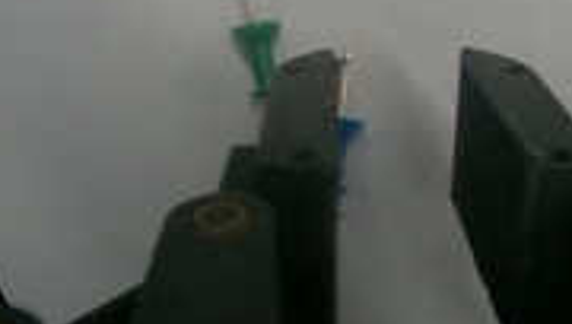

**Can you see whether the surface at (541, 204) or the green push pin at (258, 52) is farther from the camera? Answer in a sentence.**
Of the surface at (541, 204) and the green push pin at (258, 52), the more distant from the viewpoint is the green push pin at (258, 52).

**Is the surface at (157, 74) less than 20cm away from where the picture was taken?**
Yes.

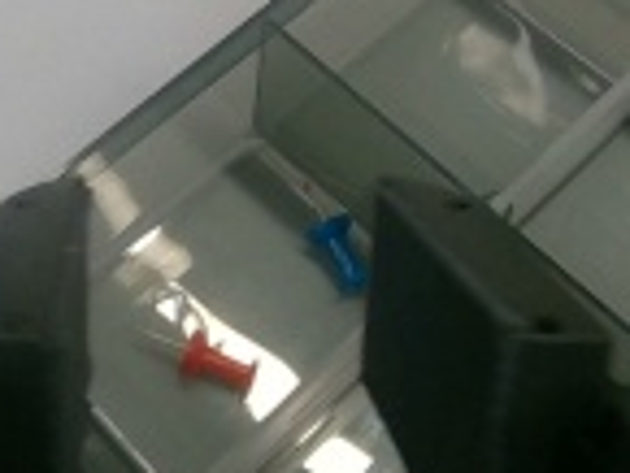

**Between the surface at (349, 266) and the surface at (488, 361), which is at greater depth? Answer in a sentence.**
As for the surface at (349, 266) and the surface at (488, 361), the farther away is the surface at (349, 266).

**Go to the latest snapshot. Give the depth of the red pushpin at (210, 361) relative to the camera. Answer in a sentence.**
The depth of the red pushpin at (210, 361) is 17.1cm.

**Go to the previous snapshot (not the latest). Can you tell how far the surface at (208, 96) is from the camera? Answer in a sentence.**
Seen from the camera, the surface at (208, 96) lies at a depth of 13.1cm.

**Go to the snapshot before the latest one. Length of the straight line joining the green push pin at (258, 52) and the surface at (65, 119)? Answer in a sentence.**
Between the green push pin at (258, 52) and the surface at (65, 119), the distance is 4.0cm.

